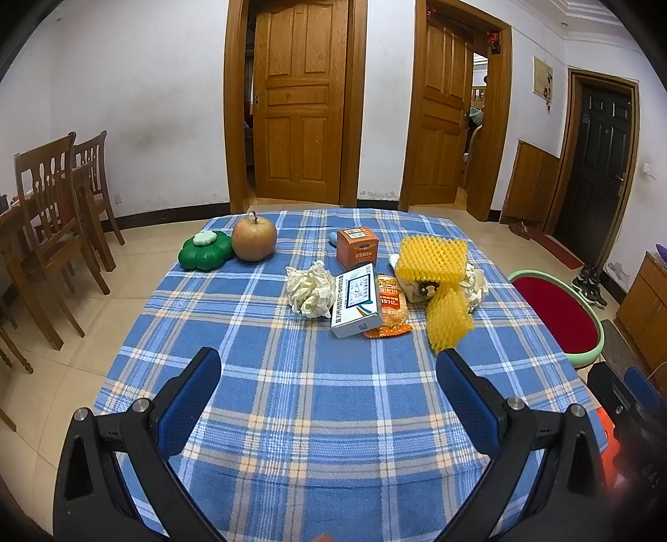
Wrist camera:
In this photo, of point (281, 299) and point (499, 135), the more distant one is point (499, 135).
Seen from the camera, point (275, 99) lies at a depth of 1.72 m.
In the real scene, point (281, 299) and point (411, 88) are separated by 1.89 m, point to point.
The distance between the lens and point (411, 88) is 1.42 m.
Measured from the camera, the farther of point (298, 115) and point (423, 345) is point (298, 115).
